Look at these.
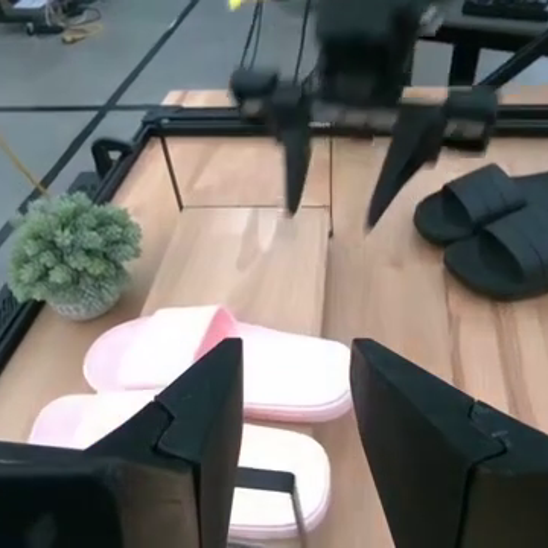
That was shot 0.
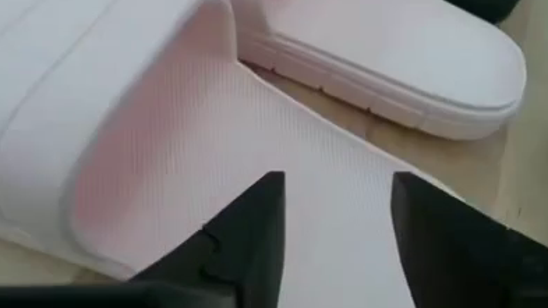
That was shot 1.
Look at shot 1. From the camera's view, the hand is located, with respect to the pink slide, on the right.
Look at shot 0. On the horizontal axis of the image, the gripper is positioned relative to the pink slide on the right.
